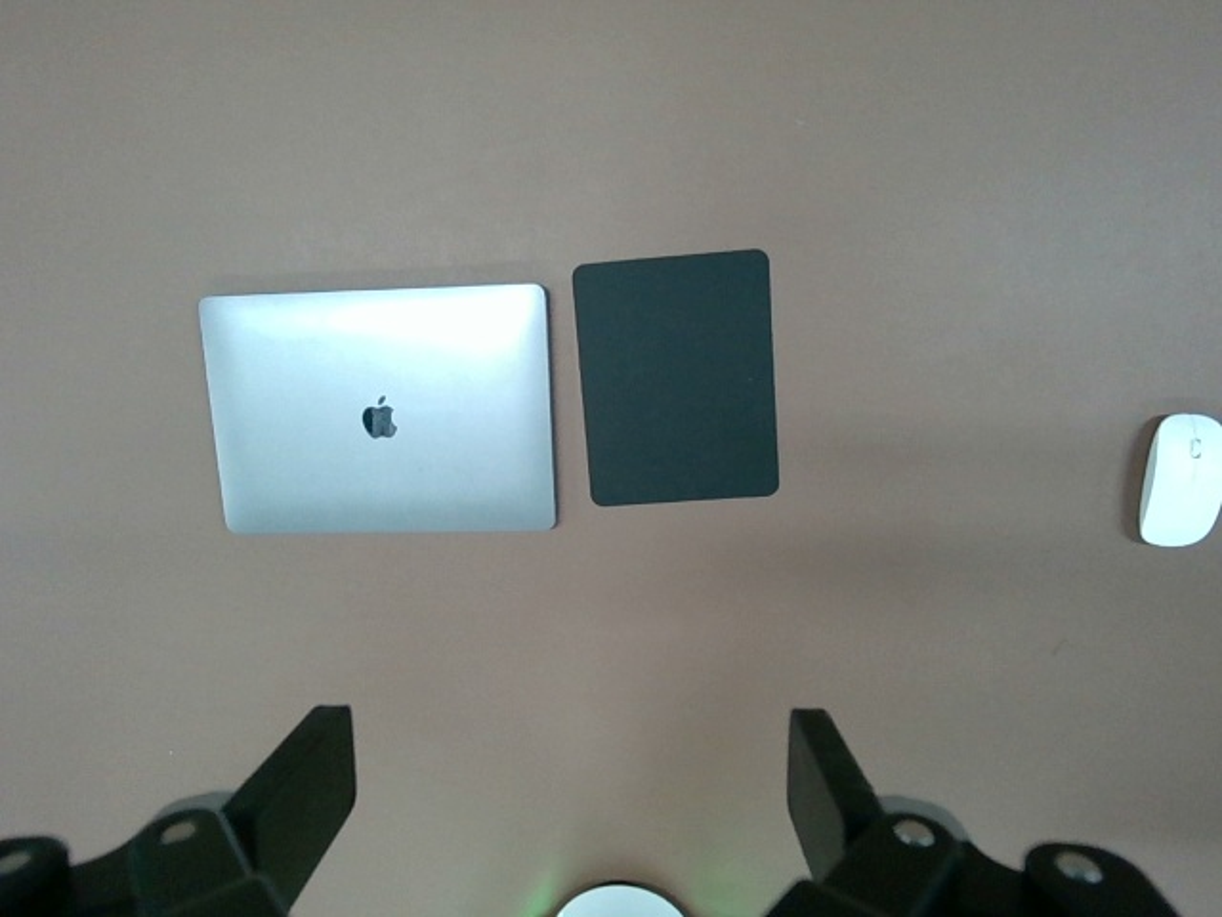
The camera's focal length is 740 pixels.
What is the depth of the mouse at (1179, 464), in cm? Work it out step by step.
True size ≈ 11.4 cm
Opposite edges: (1179, 413), (1179, 547)
Size in pixels = 547 - 413 = 134 px
Distance from the camera = focal length * true size / size in pixels = 740 * 11.4 / 134 = 63.0 cm
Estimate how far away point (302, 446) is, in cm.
65.3
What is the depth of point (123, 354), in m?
0.65
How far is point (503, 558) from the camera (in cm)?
66.7
